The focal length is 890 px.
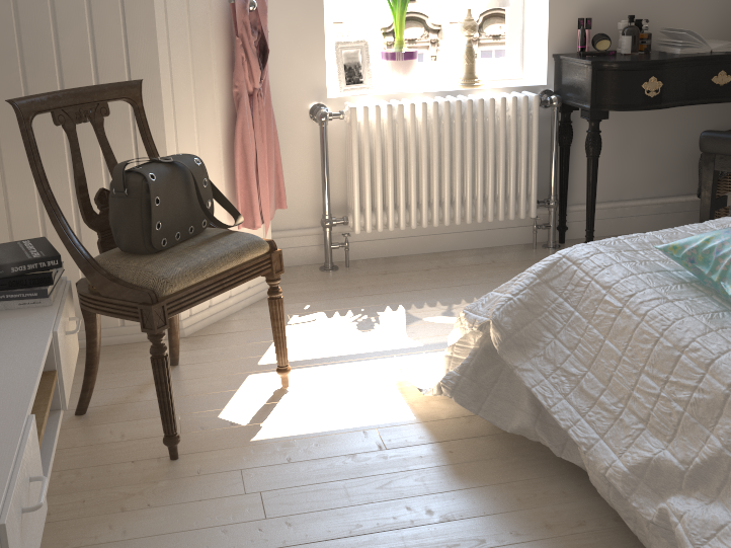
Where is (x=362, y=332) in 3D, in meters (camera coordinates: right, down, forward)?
(-0.01, 0.20, 3.05)

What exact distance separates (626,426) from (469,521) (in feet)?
1.41

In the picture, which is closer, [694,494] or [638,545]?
[694,494]

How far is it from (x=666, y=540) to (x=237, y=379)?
1.41 meters

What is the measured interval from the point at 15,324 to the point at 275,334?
0.82 metres

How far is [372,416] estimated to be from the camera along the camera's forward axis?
2.48 m

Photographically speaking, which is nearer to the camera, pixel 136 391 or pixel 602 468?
pixel 602 468

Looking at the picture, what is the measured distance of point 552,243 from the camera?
12.7 feet

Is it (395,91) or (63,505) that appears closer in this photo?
(63,505)

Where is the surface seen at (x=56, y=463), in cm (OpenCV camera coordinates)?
(-79, 48, 229)

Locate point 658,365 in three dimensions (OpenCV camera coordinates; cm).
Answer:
(57, 18, 177)

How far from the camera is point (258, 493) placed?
7.01ft

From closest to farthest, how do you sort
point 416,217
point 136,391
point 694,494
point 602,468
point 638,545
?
point 694,494 < point 602,468 < point 638,545 < point 136,391 < point 416,217

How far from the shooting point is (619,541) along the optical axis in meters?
1.94

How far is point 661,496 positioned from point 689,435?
0.41 ft

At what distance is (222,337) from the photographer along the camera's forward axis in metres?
3.04

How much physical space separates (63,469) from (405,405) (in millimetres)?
922

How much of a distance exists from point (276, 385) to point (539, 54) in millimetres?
1981

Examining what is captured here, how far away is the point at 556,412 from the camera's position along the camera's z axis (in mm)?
1976

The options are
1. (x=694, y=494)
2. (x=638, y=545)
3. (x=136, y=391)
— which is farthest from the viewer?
(x=136, y=391)

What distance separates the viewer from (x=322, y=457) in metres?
2.29

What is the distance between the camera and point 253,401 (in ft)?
8.48

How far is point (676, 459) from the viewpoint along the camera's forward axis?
1.64 metres
